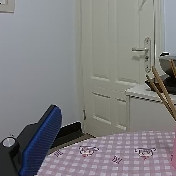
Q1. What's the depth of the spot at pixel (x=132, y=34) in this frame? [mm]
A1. 1248 mm

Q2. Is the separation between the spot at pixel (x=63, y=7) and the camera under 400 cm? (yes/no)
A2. yes

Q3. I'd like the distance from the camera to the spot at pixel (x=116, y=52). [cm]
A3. 141.2 cm

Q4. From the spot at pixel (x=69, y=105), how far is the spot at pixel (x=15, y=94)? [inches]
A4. 23.7 in

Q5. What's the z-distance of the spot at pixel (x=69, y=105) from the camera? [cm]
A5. 188.9 cm

